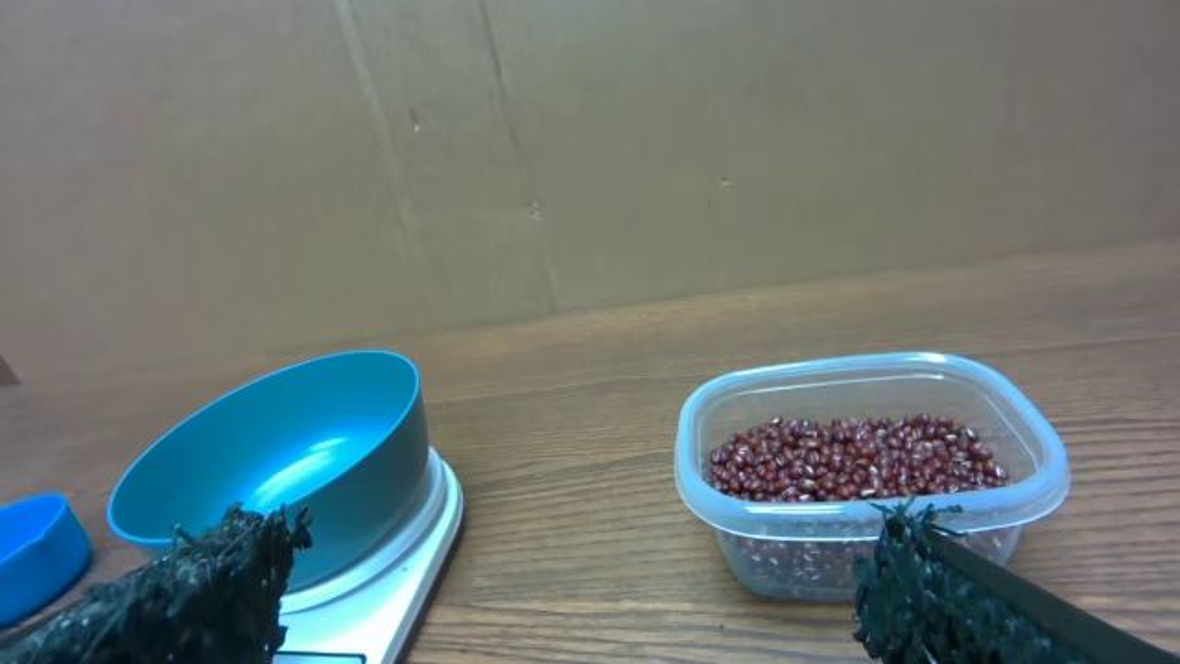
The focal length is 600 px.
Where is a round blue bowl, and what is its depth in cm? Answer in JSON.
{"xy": [43, 535], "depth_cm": 39.2}
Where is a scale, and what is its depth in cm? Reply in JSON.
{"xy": [351, 616], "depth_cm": 30.5}
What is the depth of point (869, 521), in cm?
23.2
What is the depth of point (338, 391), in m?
0.411
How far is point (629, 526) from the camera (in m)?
0.351
